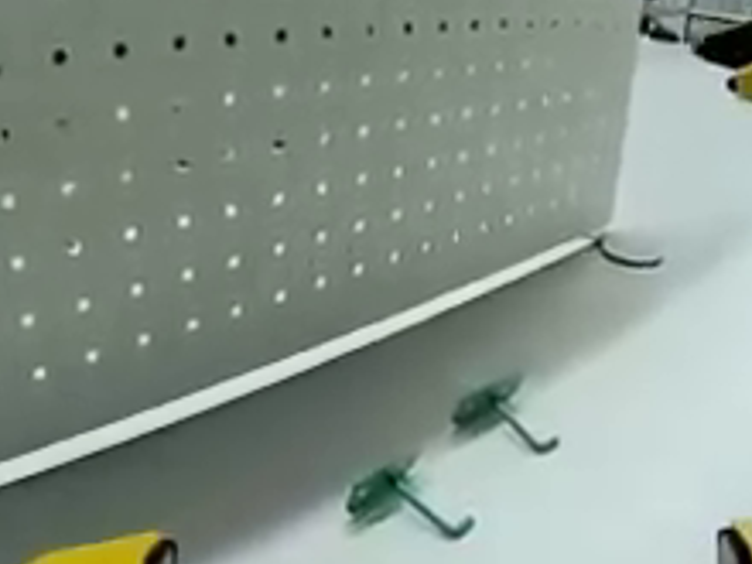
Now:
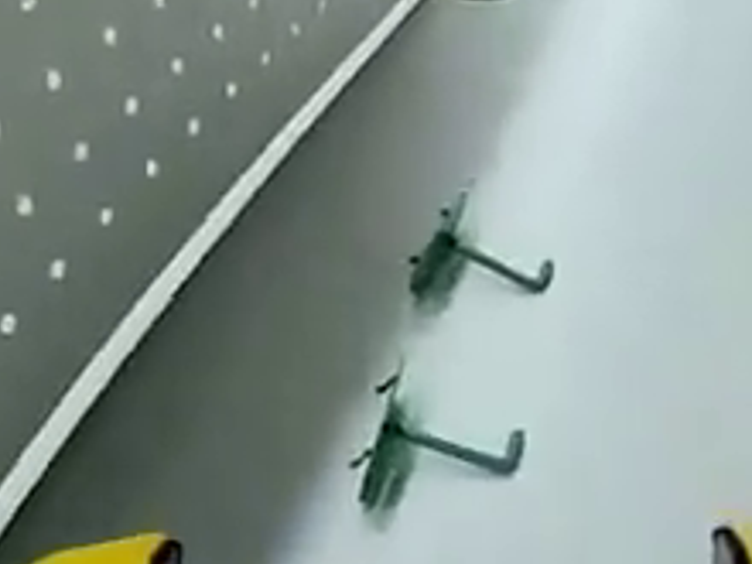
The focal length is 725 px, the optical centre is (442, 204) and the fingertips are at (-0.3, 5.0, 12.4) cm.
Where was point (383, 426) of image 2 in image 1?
[383, 475]
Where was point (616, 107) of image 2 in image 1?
[680, 361]
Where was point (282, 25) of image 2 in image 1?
[415, 240]
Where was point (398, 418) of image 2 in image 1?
[400, 479]
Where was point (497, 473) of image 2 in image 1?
[448, 536]
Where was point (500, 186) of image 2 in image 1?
[558, 385]
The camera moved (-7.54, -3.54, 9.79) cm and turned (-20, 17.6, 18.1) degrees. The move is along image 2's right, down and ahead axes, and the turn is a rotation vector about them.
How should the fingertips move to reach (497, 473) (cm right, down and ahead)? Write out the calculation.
Match in image 1: (448, 536)
Lens distortion: noticeable, but triangulation still works here
Corrected for the turn = (448, 536) rotated by (20, -17.6, -18.1) degrees = (290, 287)
Parallax in x = 290 − 497 = -207 px
Pixels from centre = 290 − 442 = -152 px
Depth = (focal length × move right − pixels from centre × move ahead) ÷ parallax = (725 × (-7.54) − (-152) × 9.79) ÷ (-207) = (-5466.5 − (-1488.08)) ÷ (-207) = -3978.42 ÷ (-207) = 19.2 cm
Right of the camera ≈ 1.5 cm
Down from the camera ≈ 7.5 cm
From the fingertips = (right, down, depth) − fingertips = (1.5, 7.5, 19.2) − (-0.3, 5.0, 12.4) = (1.8, 2.5, 6.8) cm
Between the fingers? no
